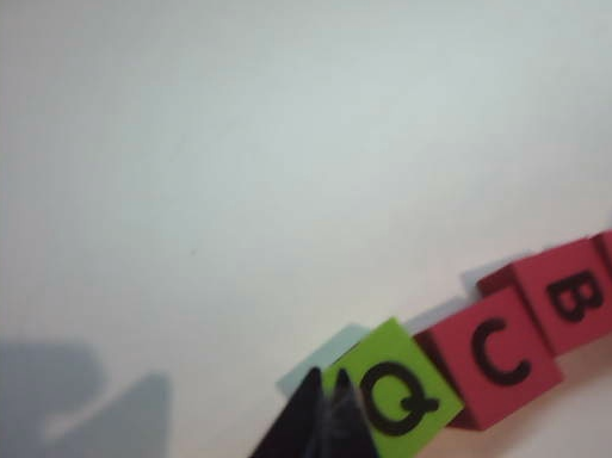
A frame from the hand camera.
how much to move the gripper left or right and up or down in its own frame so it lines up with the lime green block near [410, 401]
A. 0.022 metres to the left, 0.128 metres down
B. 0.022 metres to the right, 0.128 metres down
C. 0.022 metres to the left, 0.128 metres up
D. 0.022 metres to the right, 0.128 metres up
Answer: B
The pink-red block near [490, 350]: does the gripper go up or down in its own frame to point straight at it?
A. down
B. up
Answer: A
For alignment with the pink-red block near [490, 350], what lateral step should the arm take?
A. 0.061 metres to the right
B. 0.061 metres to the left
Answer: A
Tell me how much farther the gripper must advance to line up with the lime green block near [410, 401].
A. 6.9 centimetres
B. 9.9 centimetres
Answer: B
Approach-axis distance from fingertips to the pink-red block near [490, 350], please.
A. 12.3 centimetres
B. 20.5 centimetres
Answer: A
